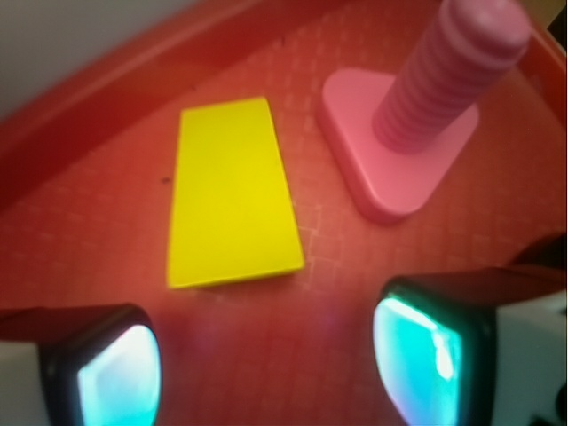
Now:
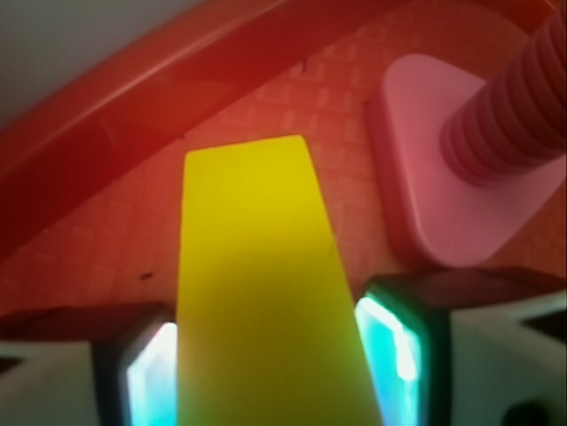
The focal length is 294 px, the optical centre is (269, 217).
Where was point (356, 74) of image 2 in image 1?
[321, 48]
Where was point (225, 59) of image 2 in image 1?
[226, 34]
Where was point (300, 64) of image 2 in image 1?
[280, 41]
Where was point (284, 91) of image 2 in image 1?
[268, 60]
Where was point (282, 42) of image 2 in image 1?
[266, 24]
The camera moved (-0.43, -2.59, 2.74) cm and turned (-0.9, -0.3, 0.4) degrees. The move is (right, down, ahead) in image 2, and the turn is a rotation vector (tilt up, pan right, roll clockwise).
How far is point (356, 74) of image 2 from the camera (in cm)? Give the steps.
Same point in image 1: (321, 48)
Lens distortion: small
Without the rotation = (321, 48) rotated by (0.9, 0.3, -0.4) degrees = (322, 41)
Parallax in x = 322 - 356 = -34 px
Pixels from centre = 322 - 269 = 53 px
Depth = (focal length · move right - pixels from centre · move ahead) / parallax = (294 · (-0.43) - 53 · 2.74) / (-34) = (-126.42 - 145.22) / (-34) = -271.64 / (-34) = 8.0 cm
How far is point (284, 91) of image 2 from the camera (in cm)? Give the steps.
Same point in image 1: (268, 60)
Lens distortion: small
Without the rotation = (268, 60) rotated by (0.9, 0.3, -0.4) degrees = (268, 54)
Parallax in y = 54 - 91 = -37 px
Pixels from centre = 54 - 217 = -163 px
Depth = (focal length · move down - pixels from centre · move ahead) / parallax = (294 · (-2.59) - (-163) · 2.74) / (-37) = (-761.46 - (-446.62)) / (-37) = -314.84 / (-37) = 8.5 cm
